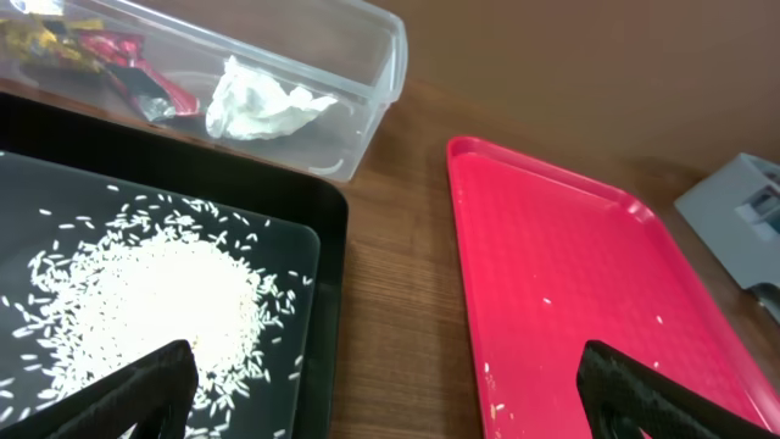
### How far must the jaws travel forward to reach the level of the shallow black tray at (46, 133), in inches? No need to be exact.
7 in

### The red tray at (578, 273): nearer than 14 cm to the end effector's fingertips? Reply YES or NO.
NO

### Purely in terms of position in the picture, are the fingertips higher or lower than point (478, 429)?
Higher

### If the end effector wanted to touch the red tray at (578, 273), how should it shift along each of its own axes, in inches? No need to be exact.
7 in right, 6 in down, 10 in forward

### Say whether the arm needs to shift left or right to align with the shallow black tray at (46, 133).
Left

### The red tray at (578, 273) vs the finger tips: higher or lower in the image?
Higher

